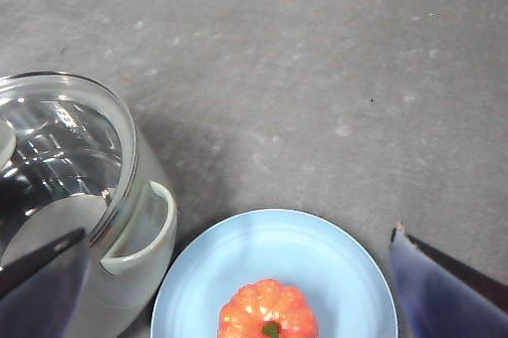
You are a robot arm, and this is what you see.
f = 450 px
Looking at the image, is the plate seen at <213, 264> situated on the gripper's left or right? Tell me briefly. Answer: Going by the photo, left.
Work out how far left or right the pumpkin seen at <267, 328> is from the claw. Tell me briefly. Answer: For the pumpkin seen at <267, 328>: 20 mm right.
Depth of the pumpkin seen at <267, 328> from the viewer? Tell me briefly. Answer: The depth is 327 mm.
How much higher or lower than the tool line is the pumpkin seen at <267, 328>, as seen by the wrist camera? Tell me briefly. Answer: Should be 165 mm down.
Please estimate how far the plate seen at <213, 264> lies ahead of the gripper tips along its pointing axis. Tell me briefly. Answer: Estimated 238 mm.
For pointing straight at the plate seen at <213, 264>, is the needed shift up or down in the camera frame? Tell me briefly. Answer: Move down in the image.
